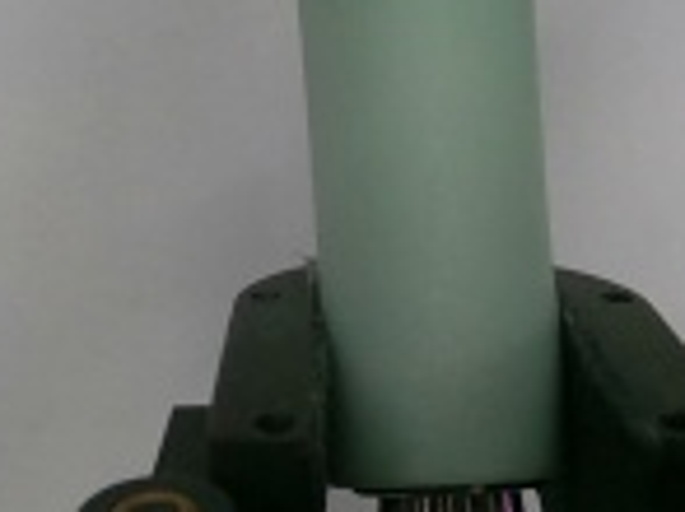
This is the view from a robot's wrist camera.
* **point <496, 281> vs point <608, 58> farther:** Point <608, 58>.
* **point <673, 86> to point <6, 62> straight line:** 10.6 centimetres.
* **camera range to point <6, 62>:** 15.4 centimetres.
* **dist point <491, 123> to point <594, 477>:** 3.2 centimetres.
* **real distance point <337, 276> to point <608, 58>:** 9.3 centimetres.
* **point <491, 123> z distance from camera:** 9.0 centimetres.
* **sensor-to-point <337, 276> distance:** 9.3 centimetres.
